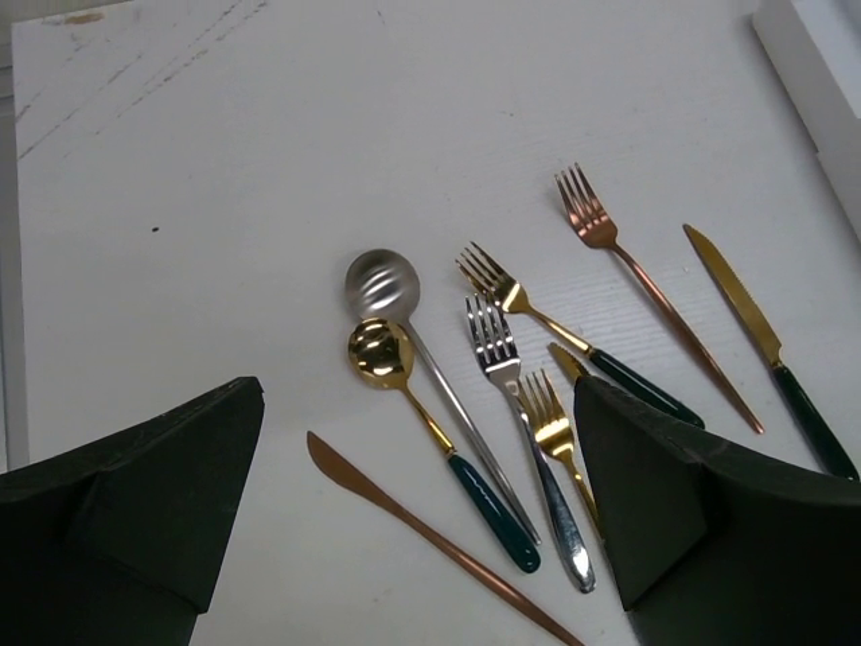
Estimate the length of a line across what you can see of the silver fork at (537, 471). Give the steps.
True size ≈ 18.7 cm
Opposite edges: (476, 295), (575, 579)
Apparent size = sqrt((575 - 476)^2 + (579 - 295)^2) = 301 px
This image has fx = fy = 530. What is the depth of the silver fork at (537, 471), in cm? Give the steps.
Depth = focal length * true size / apparent size = 530 * 18.7 / 301 = 32.9 cm
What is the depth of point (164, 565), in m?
0.098
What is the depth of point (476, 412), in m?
0.339
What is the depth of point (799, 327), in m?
0.354
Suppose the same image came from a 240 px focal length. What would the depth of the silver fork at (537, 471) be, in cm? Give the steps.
Depth = focal length * true size / apparent size = 240 * 18.7 / 301 = 14.9 cm
